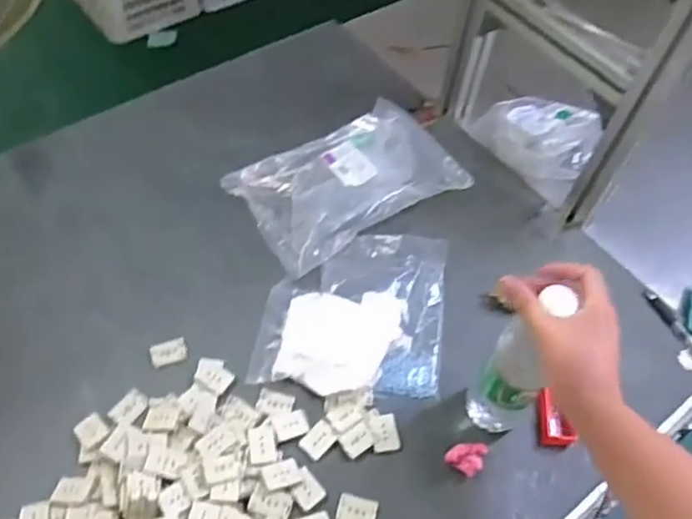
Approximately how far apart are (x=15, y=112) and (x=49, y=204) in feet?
3.86

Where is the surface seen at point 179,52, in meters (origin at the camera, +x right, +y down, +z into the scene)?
(-0.566, -0.704, 2.130)

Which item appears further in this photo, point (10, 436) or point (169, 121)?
point (169, 121)

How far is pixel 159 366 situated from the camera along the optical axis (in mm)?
691

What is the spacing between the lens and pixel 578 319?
479 millimetres

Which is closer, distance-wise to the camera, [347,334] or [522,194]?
[347,334]

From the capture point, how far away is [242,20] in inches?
85.31

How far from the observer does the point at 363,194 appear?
0.77 metres

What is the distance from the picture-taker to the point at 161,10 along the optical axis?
2039 mm

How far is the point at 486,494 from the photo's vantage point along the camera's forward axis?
0.64 meters

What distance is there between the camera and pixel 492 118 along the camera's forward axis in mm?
889

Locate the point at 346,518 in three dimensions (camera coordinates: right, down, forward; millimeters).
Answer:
(1, 251, 606)

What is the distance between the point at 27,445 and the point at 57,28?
1.56 m

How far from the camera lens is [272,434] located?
64.0 cm

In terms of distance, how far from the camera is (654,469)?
0.39 m

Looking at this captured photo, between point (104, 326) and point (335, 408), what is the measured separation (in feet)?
0.92

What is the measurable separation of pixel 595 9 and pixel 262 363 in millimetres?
762

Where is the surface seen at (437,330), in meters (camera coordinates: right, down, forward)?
(0.106, 0.082, 0.723)

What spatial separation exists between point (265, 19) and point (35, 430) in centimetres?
183.1

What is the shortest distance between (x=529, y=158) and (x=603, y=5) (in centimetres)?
31.2

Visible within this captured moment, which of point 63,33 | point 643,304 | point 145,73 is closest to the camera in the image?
point 643,304

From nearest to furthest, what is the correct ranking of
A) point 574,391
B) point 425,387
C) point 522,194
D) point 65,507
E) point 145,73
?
point 574,391
point 65,507
point 425,387
point 522,194
point 145,73

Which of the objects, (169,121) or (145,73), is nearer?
(169,121)
